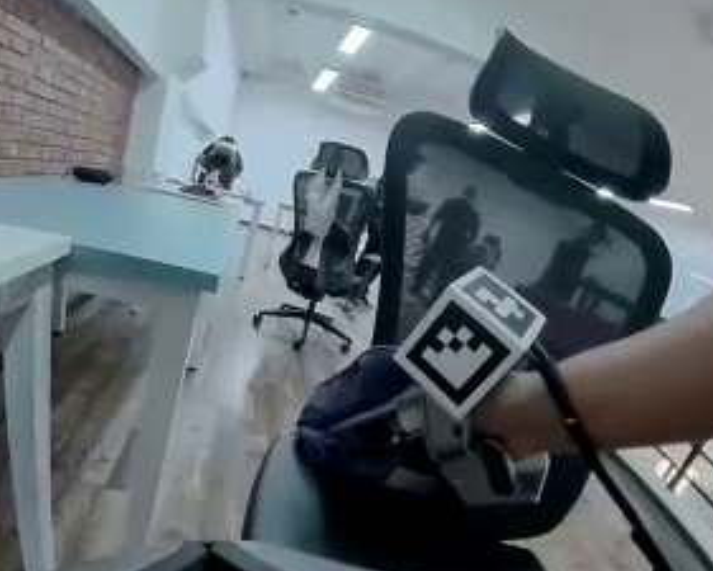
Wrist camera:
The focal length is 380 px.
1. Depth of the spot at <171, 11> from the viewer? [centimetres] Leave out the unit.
194.8
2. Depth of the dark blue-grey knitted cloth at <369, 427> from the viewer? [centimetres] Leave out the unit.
32.5
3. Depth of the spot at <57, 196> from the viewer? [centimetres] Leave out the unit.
72.3
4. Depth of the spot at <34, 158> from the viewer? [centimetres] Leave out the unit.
108.3
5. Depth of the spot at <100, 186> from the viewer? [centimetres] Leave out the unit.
117.9
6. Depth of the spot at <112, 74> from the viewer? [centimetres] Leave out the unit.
165.9
